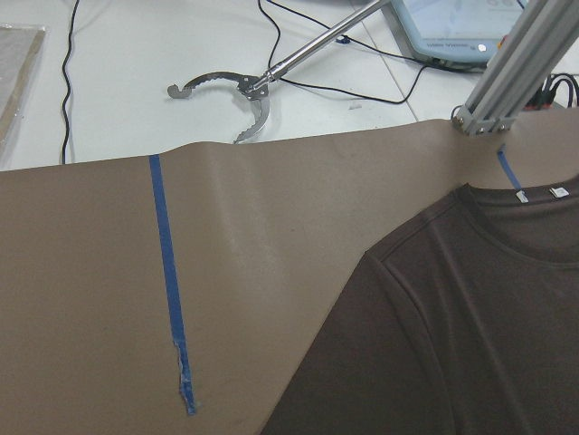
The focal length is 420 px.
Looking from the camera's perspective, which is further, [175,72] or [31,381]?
[175,72]

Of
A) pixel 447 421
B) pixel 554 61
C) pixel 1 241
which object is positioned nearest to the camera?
pixel 447 421

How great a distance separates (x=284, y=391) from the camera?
13.31 inches

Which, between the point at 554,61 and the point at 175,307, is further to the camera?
the point at 554,61

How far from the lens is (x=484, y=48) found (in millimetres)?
755

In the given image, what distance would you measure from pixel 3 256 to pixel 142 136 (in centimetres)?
26.9

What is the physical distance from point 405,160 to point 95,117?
0.427 m

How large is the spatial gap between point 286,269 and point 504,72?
31.4cm

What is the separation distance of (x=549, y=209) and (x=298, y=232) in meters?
0.294

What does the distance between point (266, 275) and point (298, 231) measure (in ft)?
0.190

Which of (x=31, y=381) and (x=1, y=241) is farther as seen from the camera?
(x=1, y=241)

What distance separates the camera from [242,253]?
0.397 m

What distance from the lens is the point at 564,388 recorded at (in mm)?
370

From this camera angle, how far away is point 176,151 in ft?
1.464

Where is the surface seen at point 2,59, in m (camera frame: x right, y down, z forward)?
(-0.420, -0.234, 0.610)

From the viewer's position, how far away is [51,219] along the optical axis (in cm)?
38.7

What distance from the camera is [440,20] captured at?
0.786m

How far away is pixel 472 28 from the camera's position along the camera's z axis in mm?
786

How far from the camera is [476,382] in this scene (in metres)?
0.363

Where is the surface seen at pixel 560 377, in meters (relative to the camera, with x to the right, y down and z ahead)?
(0.242, 0.141, 0.375)

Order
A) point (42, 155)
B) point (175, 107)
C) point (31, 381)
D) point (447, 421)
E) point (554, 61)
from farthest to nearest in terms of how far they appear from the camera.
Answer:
point (175, 107) → point (42, 155) → point (554, 61) → point (447, 421) → point (31, 381)

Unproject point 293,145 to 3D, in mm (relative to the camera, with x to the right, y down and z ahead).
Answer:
(4, -84, 476)
